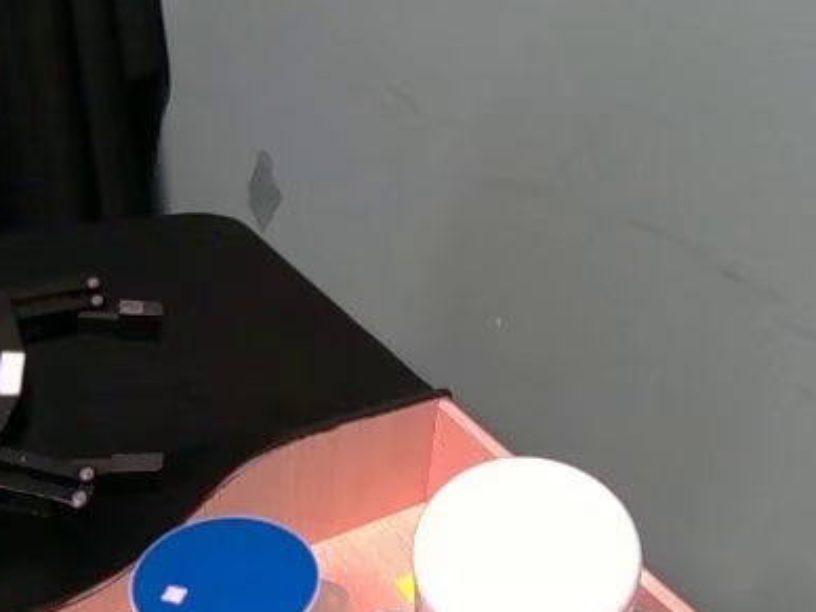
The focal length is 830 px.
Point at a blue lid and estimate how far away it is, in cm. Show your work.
Position in the image: (221, 583)
Edge pixels: (131, 583), (318, 583)
Span in pixels = 318 − 131 = 187 px
Physical span ≈ 5.2 cm
Depth = focal length × physical span / span in pixels = 830 × 5.2 / 187 = 23.1 cm
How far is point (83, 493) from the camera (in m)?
0.300
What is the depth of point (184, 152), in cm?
88.6
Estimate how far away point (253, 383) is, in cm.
57.0
